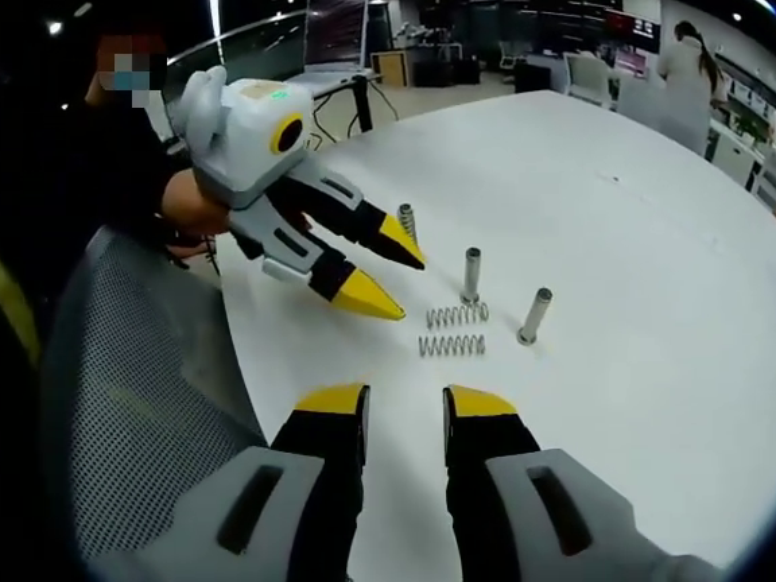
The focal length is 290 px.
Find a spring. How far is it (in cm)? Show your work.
Pixel: (435, 345)
Opposite edges: (419, 346), (484, 344)
Apparent span = √((484 − 419)² + (346 − 344)²) = 65 px
Real span ≈ 5.3 cm
Distance = focal length × real span / apparent span = 290 × 5.3 / 65 = 23.6 cm
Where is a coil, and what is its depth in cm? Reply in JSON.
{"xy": [406, 212], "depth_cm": 26.3}
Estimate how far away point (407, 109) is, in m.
3.213
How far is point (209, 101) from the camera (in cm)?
10.3
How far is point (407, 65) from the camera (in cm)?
388.6
